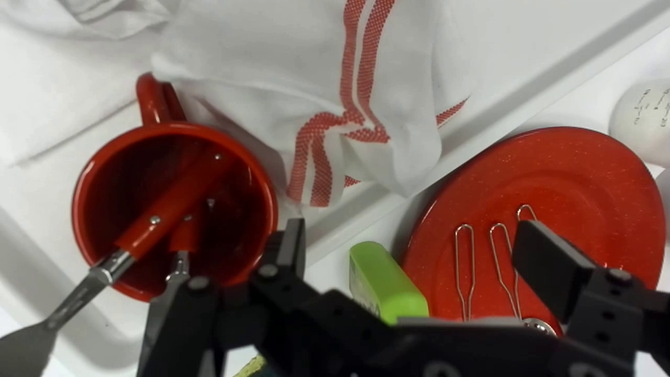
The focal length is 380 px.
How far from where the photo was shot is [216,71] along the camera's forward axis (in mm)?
137

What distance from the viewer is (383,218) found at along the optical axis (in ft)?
0.958

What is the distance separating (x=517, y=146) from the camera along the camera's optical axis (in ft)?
0.930

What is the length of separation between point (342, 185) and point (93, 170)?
0.112 meters

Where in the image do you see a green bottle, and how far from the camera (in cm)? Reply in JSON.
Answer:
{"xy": [384, 285], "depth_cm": 23.5}

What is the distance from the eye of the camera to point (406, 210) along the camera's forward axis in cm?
29.5

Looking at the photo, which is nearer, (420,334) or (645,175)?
(420,334)

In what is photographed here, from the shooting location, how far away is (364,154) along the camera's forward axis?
0.181 metres

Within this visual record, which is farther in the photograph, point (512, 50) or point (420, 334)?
point (512, 50)

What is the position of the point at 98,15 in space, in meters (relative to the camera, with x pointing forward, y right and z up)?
(0.188, -0.115, 0.085)

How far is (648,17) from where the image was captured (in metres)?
0.290

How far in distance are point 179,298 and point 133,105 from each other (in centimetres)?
17.4

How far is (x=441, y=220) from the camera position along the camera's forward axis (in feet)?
0.945

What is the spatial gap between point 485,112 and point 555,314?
0.612ft

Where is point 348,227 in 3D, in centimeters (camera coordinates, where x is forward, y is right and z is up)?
(25.9, 1.0, -2.6)

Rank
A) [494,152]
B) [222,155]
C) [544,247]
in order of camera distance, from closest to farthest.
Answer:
[544,247], [222,155], [494,152]

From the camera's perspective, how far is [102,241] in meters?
0.182

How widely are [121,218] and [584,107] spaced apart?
0.343 m
